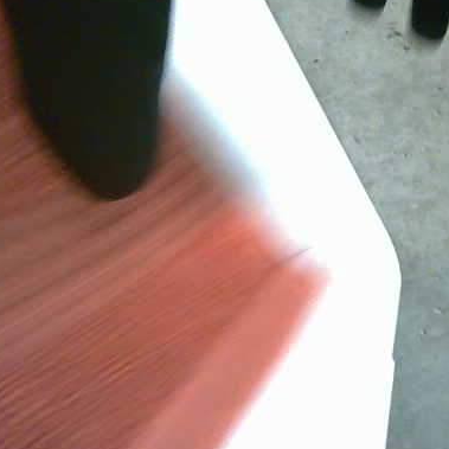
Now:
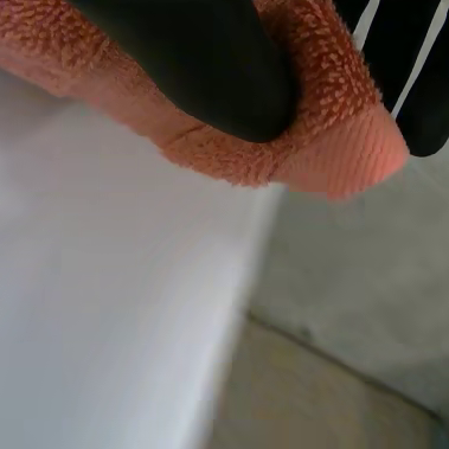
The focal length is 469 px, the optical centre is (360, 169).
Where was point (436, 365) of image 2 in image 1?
out of view
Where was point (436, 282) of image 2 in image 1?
out of view
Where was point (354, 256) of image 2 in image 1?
out of view
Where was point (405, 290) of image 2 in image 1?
out of view
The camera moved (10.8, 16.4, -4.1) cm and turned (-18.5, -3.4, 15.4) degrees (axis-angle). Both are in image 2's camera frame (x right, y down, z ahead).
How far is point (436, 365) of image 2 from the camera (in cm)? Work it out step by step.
Match in image 1: out of view, so can't triangulate
Depth ~ 119.8 cm
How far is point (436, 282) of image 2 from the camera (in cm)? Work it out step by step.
Match in image 1: out of view, so can't triangulate
Depth ~ 98.9 cm
